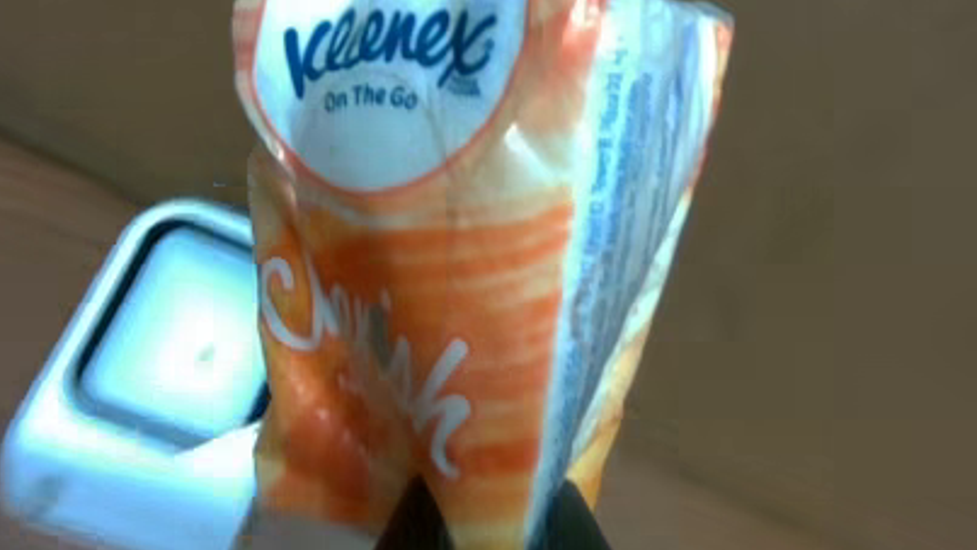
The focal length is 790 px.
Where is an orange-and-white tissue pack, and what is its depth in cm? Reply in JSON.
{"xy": [478, 78], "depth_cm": 7.6}
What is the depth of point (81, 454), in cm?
28.7
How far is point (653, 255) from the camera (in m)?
0.089
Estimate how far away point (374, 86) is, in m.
0.080
